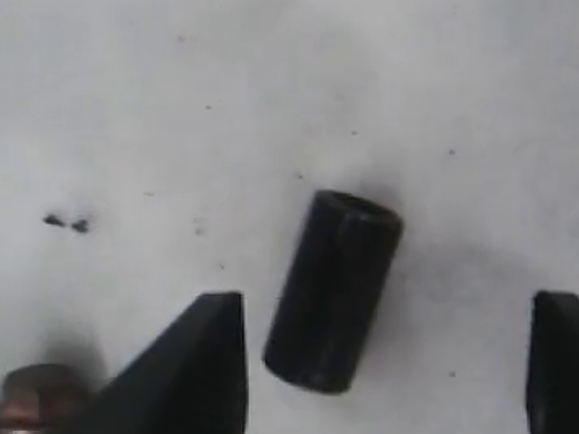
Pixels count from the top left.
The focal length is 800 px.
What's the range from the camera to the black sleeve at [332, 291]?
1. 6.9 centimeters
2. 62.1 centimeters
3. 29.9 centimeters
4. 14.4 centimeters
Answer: 4. 14.4 centimeters
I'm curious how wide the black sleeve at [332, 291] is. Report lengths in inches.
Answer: 0.7 inches.
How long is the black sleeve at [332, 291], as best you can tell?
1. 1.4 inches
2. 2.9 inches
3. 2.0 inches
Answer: 1. 1.4 inches
